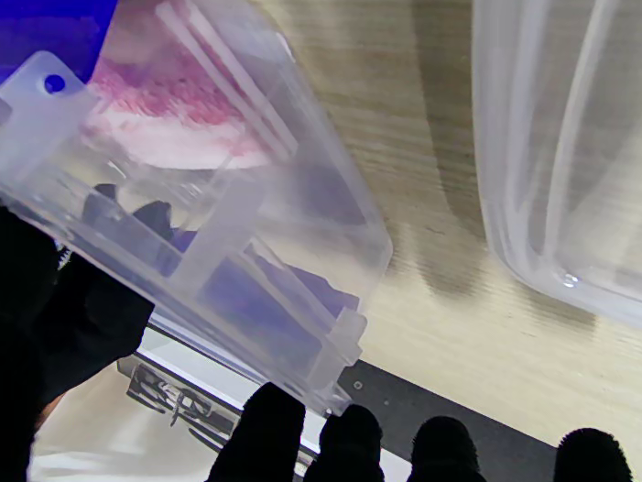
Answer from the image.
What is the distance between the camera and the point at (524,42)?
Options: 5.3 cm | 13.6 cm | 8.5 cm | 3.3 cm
8.5 cm
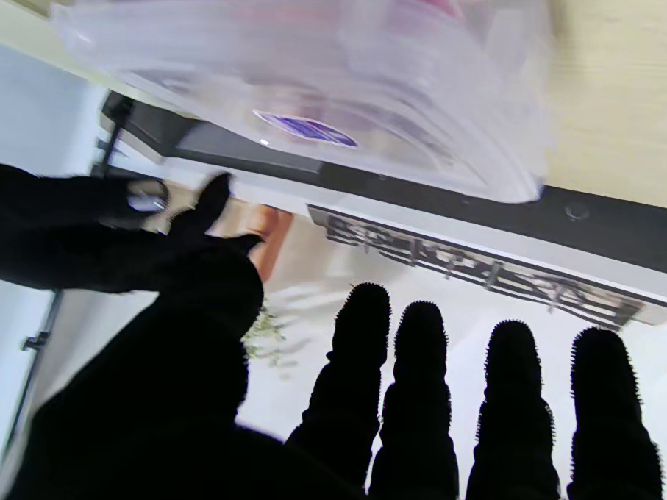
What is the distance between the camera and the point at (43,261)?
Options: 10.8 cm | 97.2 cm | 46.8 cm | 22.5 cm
22.5 cm
